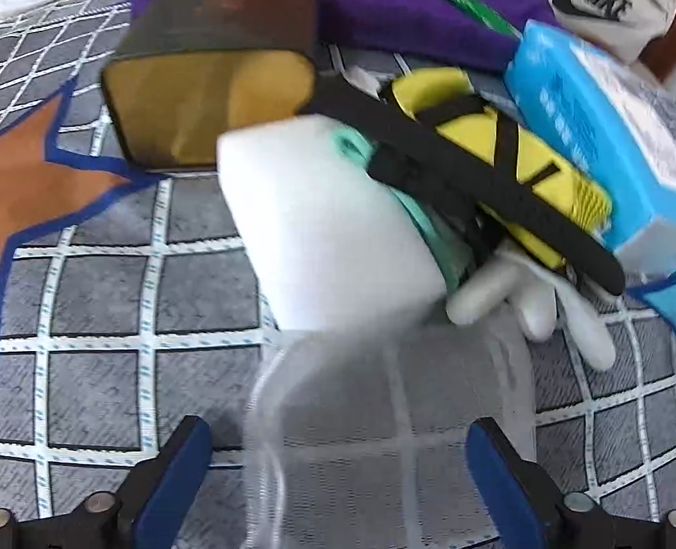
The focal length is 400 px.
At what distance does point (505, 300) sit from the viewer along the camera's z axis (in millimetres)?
153

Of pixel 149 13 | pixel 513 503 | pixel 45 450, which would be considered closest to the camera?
pixel 513 503

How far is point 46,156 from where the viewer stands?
153 mm

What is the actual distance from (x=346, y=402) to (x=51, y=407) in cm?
10.5

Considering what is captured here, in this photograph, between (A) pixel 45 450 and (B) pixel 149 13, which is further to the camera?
(B) pixel 149 13

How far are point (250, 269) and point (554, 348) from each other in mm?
128

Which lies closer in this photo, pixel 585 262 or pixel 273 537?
pixel 273 537

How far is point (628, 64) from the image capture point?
1.286ft

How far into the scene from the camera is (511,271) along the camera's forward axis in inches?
5.43

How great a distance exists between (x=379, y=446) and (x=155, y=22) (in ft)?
0.58

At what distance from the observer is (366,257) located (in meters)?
0.12

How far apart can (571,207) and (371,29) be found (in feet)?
0.54

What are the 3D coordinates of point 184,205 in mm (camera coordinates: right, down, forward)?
(-62, -29, 151)

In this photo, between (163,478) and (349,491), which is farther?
(349,491)

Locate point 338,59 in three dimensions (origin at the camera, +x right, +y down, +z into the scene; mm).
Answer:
(0, -131, 215)

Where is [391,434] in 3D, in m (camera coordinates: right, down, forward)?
(0.018, 0.052, 0.122)

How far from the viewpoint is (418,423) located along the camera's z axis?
12.5 centimetres

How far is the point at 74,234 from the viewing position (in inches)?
5.36

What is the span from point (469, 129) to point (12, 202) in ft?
0.69

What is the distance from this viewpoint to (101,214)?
0.14 m

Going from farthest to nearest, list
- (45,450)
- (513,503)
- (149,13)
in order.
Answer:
(149,13) → (45,450) → (513,503)

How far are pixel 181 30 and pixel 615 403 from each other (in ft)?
0.77

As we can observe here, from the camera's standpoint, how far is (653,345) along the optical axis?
0.16 metres
